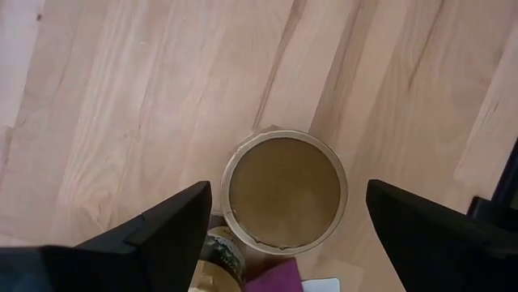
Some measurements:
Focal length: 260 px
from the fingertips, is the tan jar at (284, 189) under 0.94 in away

yes

